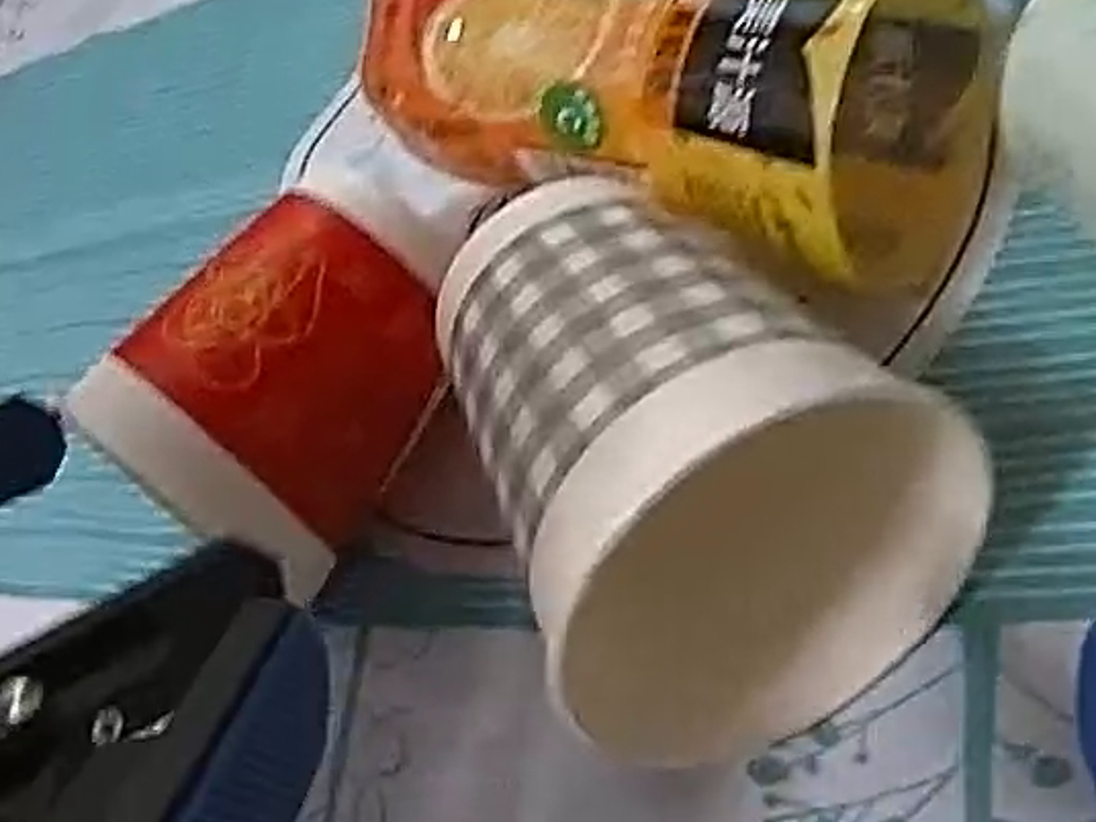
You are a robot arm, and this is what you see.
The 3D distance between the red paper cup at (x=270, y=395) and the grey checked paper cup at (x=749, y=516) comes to 100 millimeters.
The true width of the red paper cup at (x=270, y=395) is 56 millimeters.
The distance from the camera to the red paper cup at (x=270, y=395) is 221 millimeters.
